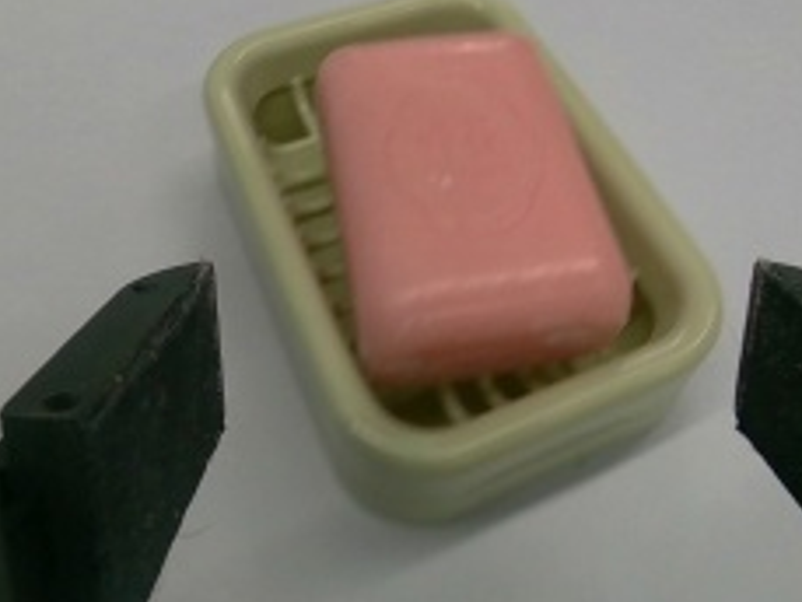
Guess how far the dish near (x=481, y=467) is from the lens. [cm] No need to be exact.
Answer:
Looks like 14 cm.
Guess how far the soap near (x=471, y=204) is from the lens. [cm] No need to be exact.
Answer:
Looks like 15 cm.
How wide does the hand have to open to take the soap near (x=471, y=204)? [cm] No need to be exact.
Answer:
5 cm, roughly.
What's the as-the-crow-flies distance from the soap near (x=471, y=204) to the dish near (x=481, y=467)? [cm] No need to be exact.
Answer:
~5 cm
